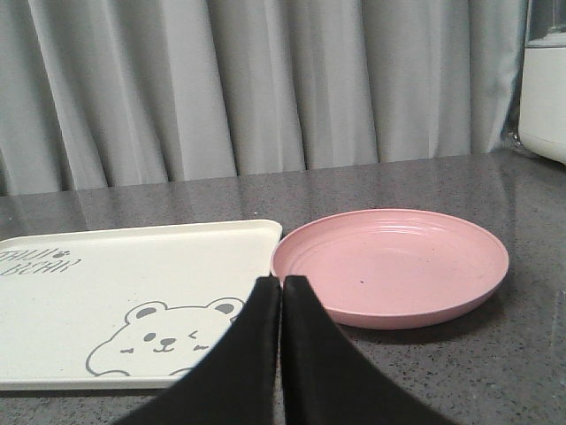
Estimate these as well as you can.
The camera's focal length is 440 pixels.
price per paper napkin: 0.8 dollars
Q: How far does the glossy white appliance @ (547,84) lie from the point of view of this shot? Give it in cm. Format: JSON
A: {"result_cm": 58.9}
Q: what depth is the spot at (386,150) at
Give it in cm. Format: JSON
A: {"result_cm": 77.9}
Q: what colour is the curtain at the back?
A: the curtain is grey.
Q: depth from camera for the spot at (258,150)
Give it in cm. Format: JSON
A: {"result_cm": 80.3}
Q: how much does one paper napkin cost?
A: 0.8 dollars
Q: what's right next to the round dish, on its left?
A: a cream-coloured board with a bear drawing is just left of the dish.
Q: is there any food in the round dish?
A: no, the round dish is empty.
